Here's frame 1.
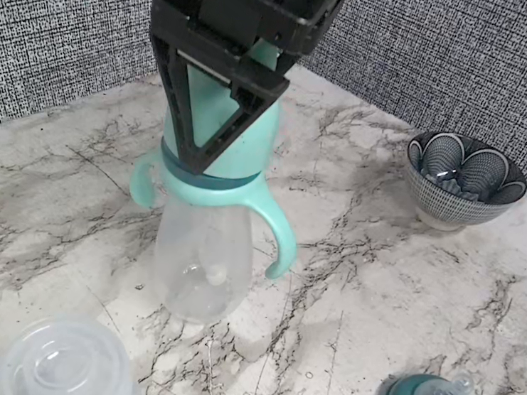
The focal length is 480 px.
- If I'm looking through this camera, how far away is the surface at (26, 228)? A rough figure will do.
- 39 cm
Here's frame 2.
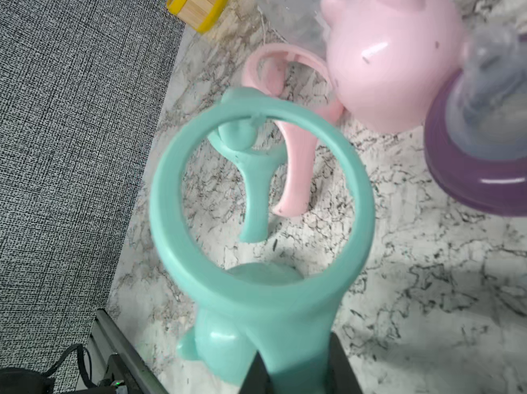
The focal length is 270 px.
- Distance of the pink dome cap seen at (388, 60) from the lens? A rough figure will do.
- 11 cm
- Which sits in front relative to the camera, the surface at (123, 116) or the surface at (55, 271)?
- the surface at (55, 271)
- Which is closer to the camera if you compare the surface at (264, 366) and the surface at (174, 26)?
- the surface at (264, 366)
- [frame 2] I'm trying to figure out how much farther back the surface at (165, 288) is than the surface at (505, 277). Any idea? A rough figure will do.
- 26 cm
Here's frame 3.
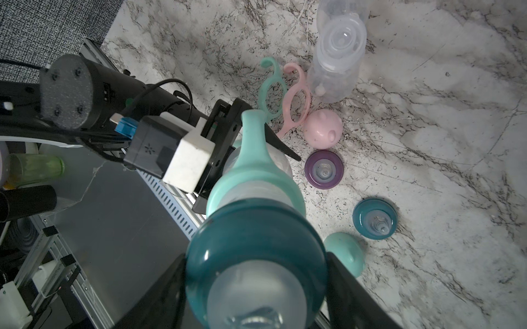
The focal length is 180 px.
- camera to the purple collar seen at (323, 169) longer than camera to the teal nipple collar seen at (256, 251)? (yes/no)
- yes
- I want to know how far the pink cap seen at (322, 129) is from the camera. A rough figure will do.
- 30 cm
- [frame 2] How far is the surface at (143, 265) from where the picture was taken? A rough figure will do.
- 44 cm
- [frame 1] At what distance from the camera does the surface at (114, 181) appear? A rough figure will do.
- 46 cm
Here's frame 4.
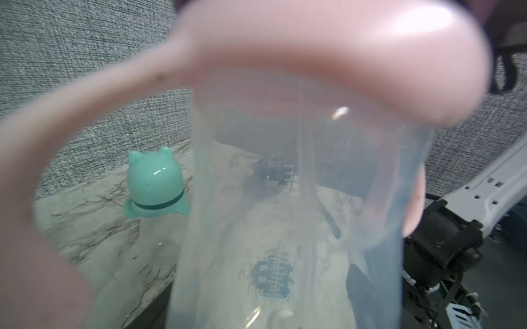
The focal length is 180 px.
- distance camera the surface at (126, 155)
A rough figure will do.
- 54 cm
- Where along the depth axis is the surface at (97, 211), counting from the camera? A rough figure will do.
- 37 cm
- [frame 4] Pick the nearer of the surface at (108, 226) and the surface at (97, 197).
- the surface at (108, 226)
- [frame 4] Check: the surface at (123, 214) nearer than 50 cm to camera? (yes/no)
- yes
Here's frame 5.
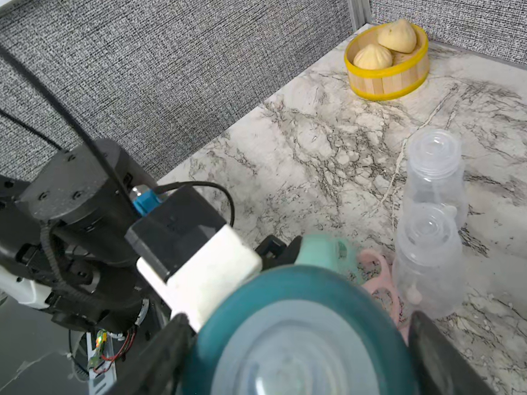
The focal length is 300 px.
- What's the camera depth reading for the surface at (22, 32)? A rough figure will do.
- 54 cm
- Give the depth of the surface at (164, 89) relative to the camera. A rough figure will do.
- 68 cm
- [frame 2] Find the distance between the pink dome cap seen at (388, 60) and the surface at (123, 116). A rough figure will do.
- 68 cm
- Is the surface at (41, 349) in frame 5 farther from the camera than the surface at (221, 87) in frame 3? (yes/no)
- yes
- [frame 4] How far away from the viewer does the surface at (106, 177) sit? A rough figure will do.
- 46 cm
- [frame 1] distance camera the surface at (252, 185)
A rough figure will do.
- 29 cm
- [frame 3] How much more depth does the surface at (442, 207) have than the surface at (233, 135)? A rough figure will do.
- 11 cm
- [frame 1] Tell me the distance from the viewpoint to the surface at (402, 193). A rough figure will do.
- 54 cm
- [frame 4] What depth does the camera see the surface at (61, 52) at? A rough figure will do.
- 38 cm
